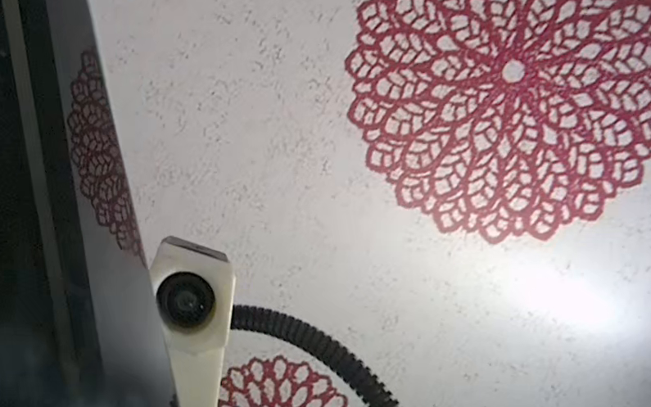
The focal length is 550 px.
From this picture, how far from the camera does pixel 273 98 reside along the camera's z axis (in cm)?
68.9

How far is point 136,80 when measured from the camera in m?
0.634

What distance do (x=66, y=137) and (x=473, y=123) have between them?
71.2cm

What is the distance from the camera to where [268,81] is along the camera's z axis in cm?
68.3

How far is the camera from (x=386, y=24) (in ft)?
2.342

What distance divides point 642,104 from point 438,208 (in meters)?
0.249

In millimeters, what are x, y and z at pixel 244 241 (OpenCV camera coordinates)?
(-100, 45, 710)

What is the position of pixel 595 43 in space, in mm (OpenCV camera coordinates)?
(287, -178, 791)

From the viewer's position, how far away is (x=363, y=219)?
2.457 ft

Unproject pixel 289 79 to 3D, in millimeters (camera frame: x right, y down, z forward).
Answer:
(-44, -140, 691)

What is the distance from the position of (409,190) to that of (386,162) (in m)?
0.043

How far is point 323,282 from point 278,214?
0.324ft

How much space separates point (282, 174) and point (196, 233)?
126 millimetres

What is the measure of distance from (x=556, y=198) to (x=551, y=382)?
0.216 metres

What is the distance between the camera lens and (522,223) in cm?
80.8

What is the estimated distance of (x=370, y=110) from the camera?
72.7 cm

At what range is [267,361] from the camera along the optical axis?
74.5 centimetres

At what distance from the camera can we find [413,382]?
806 millimetres
